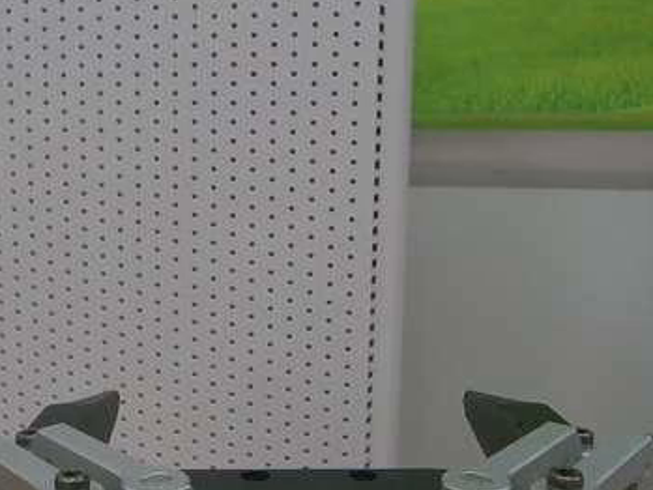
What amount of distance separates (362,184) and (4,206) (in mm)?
323

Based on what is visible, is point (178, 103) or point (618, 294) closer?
point (178, 103)

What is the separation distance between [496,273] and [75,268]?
693mm

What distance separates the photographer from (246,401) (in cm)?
64.9

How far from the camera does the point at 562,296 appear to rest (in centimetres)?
114.0

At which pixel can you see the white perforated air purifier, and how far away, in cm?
[105,208], 63.5 cm

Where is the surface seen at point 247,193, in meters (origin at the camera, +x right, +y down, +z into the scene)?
(-0.068, -0.044, 0.622)

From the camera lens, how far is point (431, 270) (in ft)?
3.781

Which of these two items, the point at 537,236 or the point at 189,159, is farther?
the point at 537,236

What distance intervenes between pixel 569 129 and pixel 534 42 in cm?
13.7

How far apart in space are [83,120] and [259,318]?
0.761ft

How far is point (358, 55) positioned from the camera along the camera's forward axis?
0.599 meters

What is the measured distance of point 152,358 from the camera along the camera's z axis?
2.138 feet

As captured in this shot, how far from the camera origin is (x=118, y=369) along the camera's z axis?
65.7cm

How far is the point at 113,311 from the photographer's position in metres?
0.649

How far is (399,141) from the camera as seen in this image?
616 mm

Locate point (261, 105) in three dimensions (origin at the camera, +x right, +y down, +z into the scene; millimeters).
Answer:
(-55, -117, 611)
